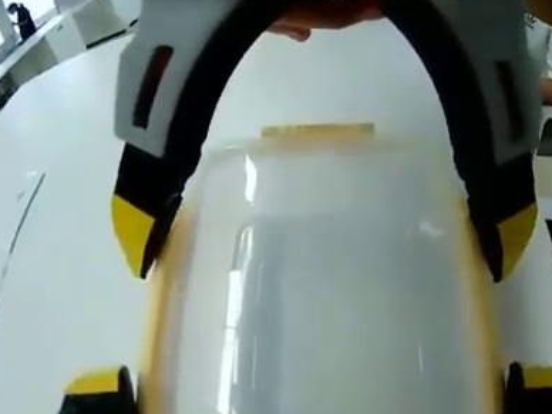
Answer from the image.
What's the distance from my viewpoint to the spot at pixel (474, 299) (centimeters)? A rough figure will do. ~16cm
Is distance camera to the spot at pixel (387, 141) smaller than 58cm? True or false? true
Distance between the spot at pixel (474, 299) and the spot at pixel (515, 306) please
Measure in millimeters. ~37mm
